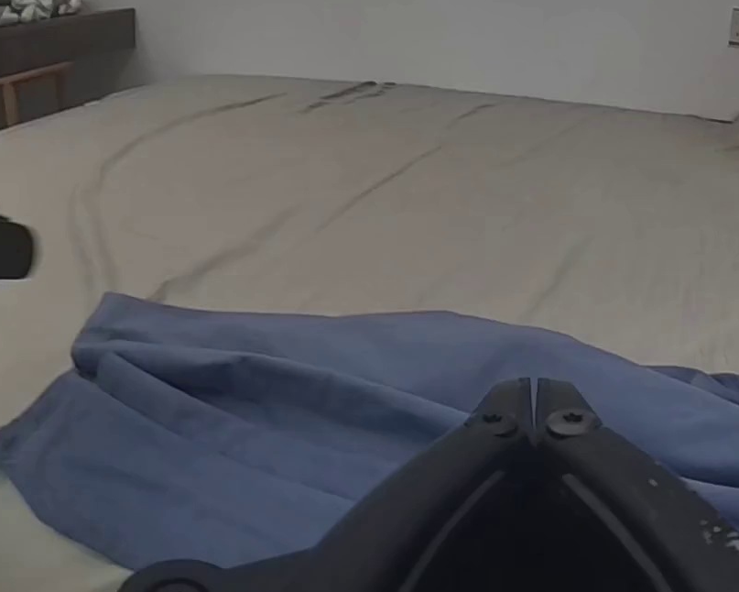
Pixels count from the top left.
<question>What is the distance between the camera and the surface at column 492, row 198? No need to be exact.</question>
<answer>About 0.7 m from the camera.</answer>
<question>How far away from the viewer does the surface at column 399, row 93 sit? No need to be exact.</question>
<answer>Approximately 1.2 m.</answer>
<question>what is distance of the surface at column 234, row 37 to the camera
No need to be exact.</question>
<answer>1.5 m, roughly.</answer>
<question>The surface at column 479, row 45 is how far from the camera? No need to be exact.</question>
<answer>1.2 m or so.</answer>
